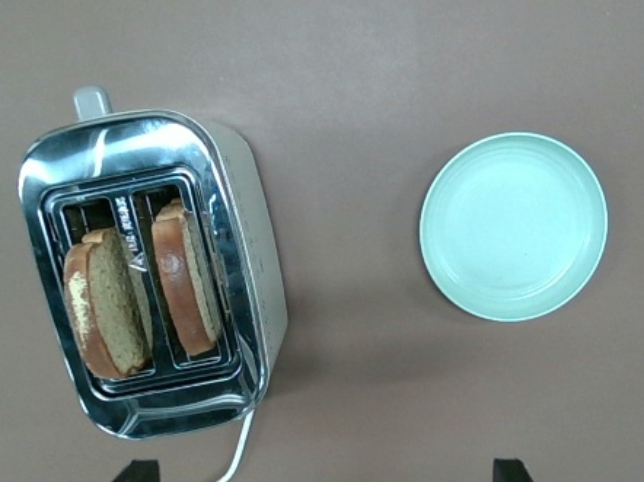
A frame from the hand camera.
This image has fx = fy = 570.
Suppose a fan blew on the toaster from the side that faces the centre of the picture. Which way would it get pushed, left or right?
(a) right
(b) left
(b)
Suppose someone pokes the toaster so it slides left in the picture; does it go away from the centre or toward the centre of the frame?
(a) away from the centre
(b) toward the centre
(a)
